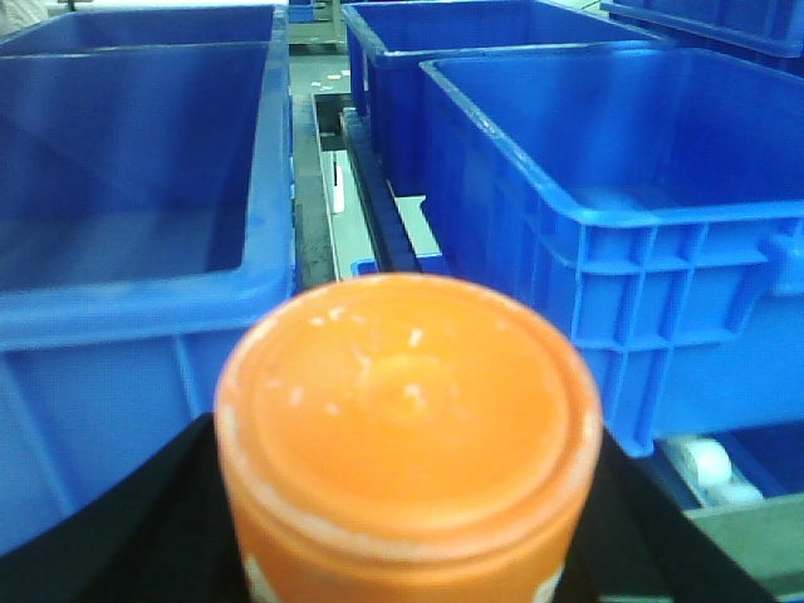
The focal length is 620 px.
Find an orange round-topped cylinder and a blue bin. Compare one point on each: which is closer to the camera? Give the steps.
Orange round-topped cylinder: pixel (408, 420), depth ≈ 7.9 cm
Blue bin: pixel (618, 189), depth ≈ 71.7 cm
Comparison: 7.9 < 71.7
Closer: orange round-topped cylinder
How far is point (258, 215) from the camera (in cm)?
27.8
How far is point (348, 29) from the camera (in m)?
0.863
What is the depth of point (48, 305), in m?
0.220
